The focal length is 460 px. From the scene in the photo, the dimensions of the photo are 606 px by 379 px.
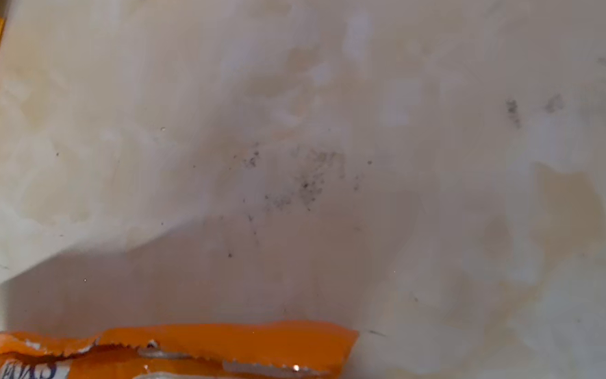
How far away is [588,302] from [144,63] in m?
0.14

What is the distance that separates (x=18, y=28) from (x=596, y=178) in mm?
189

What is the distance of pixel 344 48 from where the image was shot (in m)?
0.14

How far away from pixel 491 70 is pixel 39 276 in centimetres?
15.8

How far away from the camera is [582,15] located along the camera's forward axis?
0.413 ft

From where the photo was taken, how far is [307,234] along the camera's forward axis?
0.453ft

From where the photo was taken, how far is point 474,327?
0.13 metres

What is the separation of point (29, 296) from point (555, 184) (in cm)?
16.8

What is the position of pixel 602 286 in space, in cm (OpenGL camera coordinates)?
(6.6, -2.0, -12.5)

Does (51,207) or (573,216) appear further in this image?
(51,207)

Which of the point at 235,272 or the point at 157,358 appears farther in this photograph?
the point at 235,272

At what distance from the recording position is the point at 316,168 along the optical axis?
138mm

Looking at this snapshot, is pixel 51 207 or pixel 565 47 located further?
pixel 51 207

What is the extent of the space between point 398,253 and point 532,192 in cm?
3.4

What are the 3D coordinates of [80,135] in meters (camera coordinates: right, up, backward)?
(-0.081, 0.018, -0.153)

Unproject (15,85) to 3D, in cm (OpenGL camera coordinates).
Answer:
(-11.2, 3.8, -15.8)

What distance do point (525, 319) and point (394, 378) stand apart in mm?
35

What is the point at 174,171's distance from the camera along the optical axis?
0.479 feet

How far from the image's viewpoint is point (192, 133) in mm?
145

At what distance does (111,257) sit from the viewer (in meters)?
0.15

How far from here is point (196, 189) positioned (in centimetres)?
14.4
